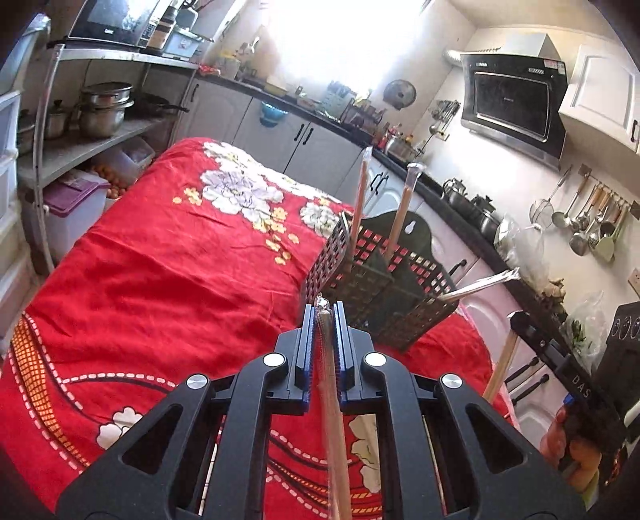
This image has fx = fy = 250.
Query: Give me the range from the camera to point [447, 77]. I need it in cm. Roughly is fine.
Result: Close to 170 centimetres.
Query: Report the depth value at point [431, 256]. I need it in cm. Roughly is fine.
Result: Its depth is about 32 centimetres.
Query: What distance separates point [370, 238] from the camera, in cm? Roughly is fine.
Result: Point [370, 238] sits about 30 centimetres away.
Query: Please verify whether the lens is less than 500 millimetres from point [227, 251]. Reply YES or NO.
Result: YES
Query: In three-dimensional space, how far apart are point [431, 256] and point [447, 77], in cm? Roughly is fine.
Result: About 246 centimetres.
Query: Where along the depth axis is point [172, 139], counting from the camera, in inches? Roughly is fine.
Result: Depth: 51 inches.
